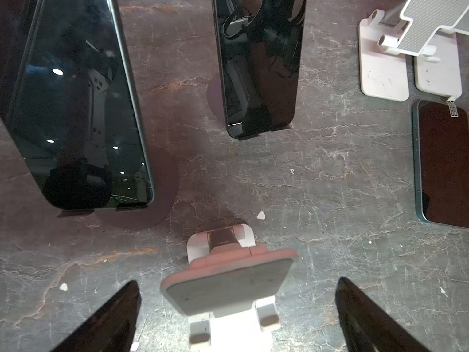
Input: How far forward along the gripper's pointing direction does the white stand at (384, 78) sit relative to the gripper's fingertips? Give it in millimetres. Use a full sentence.
Output: Projected onto the approach axis, the distance from the fingertips to the white stand at (384, 78) comes to 229 millimetres.
Input: From the jaws, how far left or right is the white stand at (384, 78)? Give it in millimetres. Use a full sentence.
Output: Compared with the fingertips, the white stand at (384, 78) sits off to the side by 195 millimetres right.
Input: What lateral offset do the fingertips have to make up to be aligned with the black phone at (257, 17)? Give it in millimetres. Use a full sentence.
Output: To line the gripper up with the black phone at (257, 17), it needs to move 16 millimetres right.
Input: Is the tool tip left of the smaller phone at (443, 182)? (yes/no)
Output: yes
Input: Which direction, up or down in its own view, must the hand go to point right at the black phone at (257, 17)? Use a full sentence.
Output: To be aimed dead at the black phone at (257, 17), I should move in my camera view up.
Input: Going 350 millimetres along the direction the fingers point: short of the smaller phone at (443, 182) still? (yes/no)
Output: no
